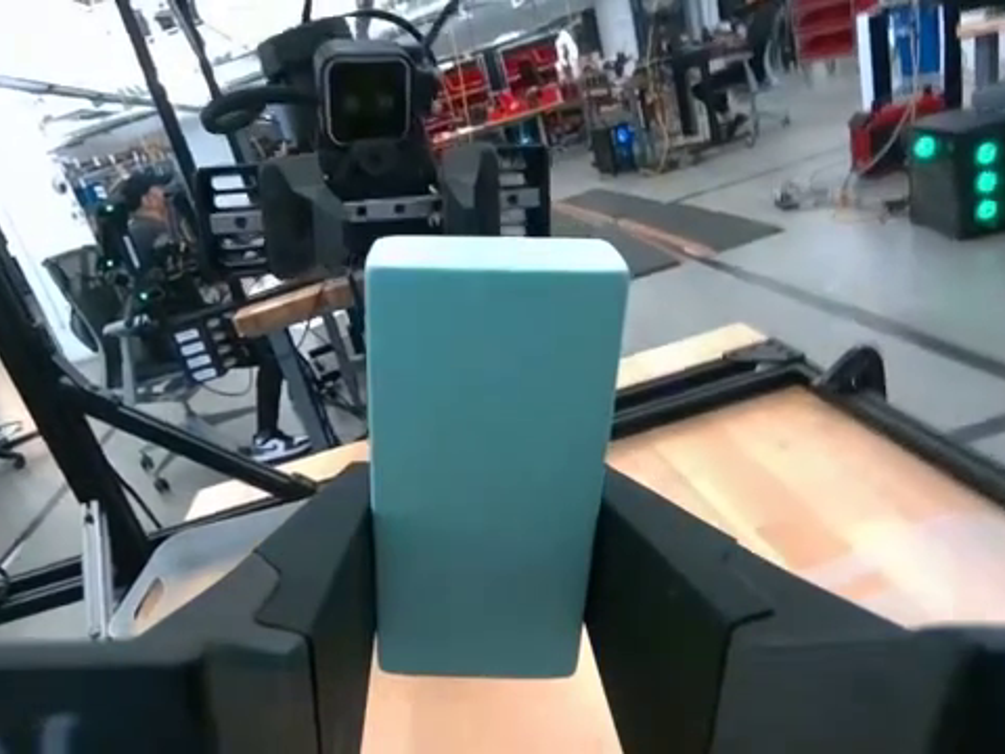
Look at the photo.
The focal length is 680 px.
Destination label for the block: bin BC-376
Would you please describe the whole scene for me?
A gripper holds a rectangular block upright above a light wooden work surface with a black frame around it. Behind it is other black robotic equipment, with a person at the left. The background is a busy workshop with a grey floor, red storage bins and a dark box with green lights.

Width of the teal block at (x=495, y=449) please. Answer in m.
0.030 metres

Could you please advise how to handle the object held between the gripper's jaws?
Grip its sides firmly and evenly.

Report the depth value at the teal block at (x=495, y=449). Answer in m.
0.087 metres

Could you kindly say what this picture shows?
The picture shows a dark gripper holding a teal rectangular block in a robotics workshop.

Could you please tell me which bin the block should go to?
The block should go to bin BC-376.

